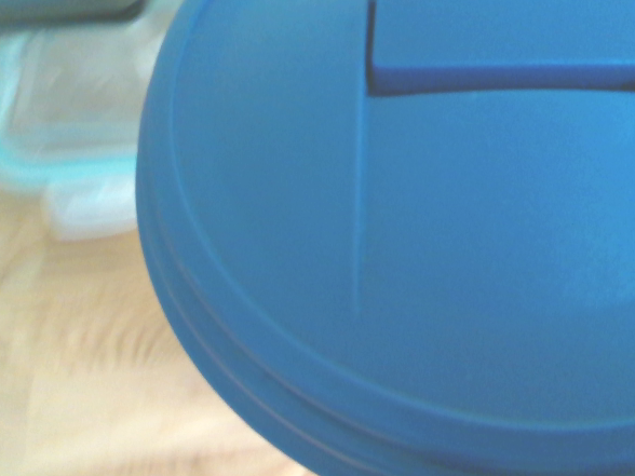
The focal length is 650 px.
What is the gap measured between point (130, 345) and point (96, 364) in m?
0.020

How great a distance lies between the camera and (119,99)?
431 mm

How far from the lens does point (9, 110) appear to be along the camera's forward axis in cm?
42.3

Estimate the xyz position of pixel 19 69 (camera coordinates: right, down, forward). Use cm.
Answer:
(-19.9, -11.3, 44.3)

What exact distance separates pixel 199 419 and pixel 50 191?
15.3cm

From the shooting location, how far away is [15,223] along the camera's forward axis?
409mm

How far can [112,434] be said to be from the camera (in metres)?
0.358

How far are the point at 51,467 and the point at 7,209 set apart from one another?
0.531 ft

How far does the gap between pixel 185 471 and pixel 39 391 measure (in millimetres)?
94

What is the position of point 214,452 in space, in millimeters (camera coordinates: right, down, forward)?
(-56, 116, 356)

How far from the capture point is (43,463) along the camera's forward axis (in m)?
0.351

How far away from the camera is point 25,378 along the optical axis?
14.55 inches

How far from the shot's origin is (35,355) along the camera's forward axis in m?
0.375

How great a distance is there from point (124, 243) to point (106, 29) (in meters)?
0.164

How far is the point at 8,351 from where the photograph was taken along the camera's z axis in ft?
1.233

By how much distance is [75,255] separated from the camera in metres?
0.403

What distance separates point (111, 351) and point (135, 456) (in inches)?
2.39

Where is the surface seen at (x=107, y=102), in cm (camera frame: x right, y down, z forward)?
(-13.7, -8.9, 43.0)
